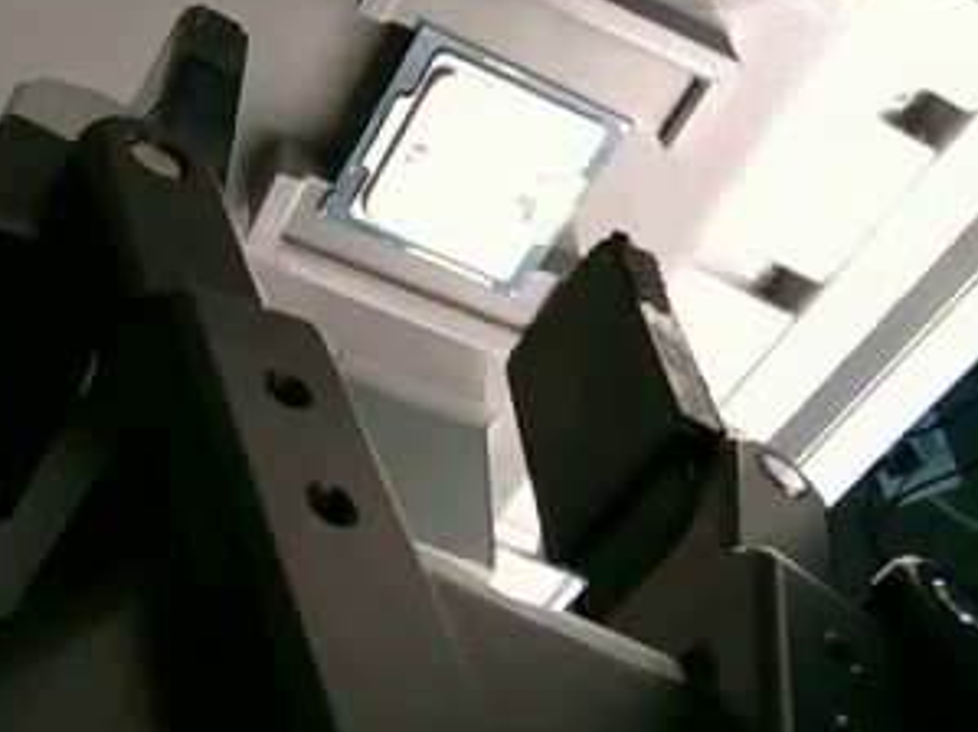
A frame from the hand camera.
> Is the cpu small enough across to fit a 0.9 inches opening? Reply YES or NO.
NO
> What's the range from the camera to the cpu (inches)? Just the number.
8.1
